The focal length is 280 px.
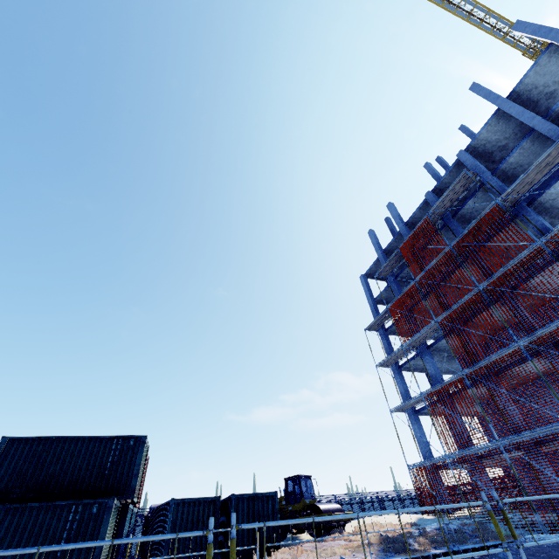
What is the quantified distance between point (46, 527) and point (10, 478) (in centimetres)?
328

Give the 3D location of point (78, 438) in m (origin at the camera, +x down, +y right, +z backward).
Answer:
(7.68, -9.70, -13.47)

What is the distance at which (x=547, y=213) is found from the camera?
1866 centimetres

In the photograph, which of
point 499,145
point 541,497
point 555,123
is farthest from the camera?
point 499,145

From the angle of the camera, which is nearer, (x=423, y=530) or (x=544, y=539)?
(x=544, y=539)

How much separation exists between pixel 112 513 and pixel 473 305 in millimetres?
22048

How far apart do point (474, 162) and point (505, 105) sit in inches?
159

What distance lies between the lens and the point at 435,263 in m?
22.1

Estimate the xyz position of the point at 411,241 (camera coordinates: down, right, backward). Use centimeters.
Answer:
(-334, 1162, -2455)

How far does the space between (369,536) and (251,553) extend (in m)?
5.87

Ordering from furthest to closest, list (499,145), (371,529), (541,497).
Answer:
(499,145) → (371,529) → (541,497)

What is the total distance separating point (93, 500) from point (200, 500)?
497 centimetres

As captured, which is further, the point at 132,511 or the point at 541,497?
the point at 132,511

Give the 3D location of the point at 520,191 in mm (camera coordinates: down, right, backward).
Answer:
(-5516, 15120, -17562)

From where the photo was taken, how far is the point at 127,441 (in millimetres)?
13938

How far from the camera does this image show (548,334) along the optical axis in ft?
49.2

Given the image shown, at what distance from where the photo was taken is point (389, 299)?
3173 cm

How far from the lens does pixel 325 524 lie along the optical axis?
15.7 metres

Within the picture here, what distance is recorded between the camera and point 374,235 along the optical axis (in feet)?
111

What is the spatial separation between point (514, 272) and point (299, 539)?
69.1 feet

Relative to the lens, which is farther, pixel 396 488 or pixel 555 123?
pixel 396 488

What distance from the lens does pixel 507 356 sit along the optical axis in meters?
16.8

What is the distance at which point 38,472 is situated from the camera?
40.4ft
